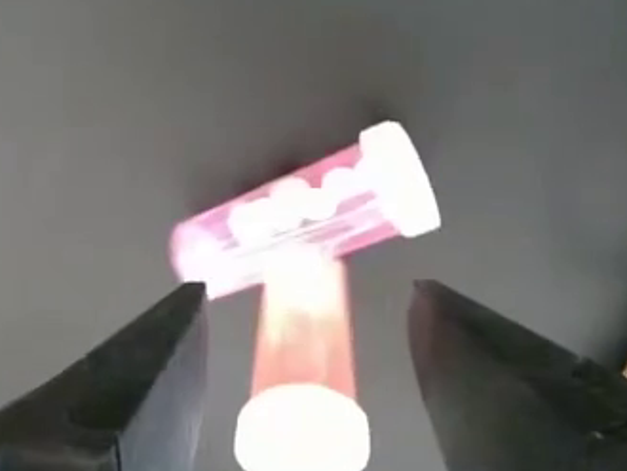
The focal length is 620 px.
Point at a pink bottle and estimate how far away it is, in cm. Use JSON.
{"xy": [352, 202], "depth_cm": 14.2}
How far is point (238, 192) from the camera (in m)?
0.163
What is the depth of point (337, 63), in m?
0.141
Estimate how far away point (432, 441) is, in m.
0.209
